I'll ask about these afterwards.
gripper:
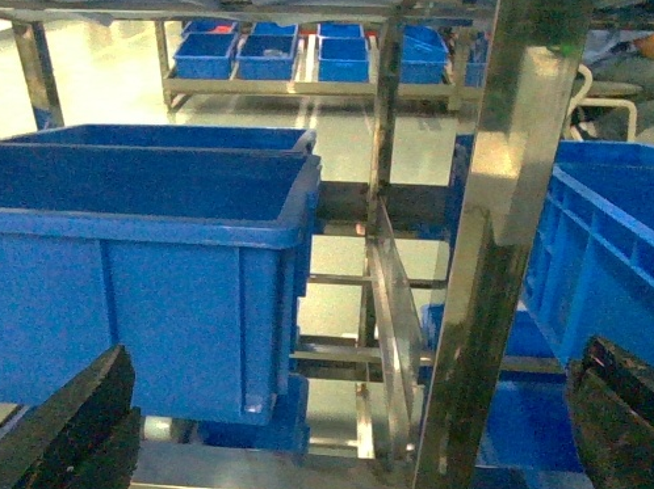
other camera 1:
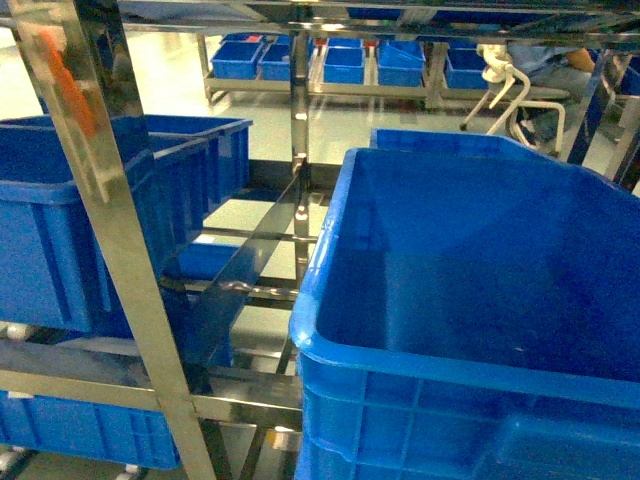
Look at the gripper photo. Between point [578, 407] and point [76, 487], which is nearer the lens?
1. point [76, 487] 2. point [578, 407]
1.

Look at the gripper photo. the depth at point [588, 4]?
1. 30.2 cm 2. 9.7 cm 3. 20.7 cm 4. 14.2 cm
3.

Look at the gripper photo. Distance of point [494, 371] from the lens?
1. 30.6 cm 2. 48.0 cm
1.

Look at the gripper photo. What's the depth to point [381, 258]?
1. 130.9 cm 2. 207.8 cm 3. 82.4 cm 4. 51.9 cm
3.

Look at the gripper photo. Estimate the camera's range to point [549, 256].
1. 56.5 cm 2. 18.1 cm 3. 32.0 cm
1.

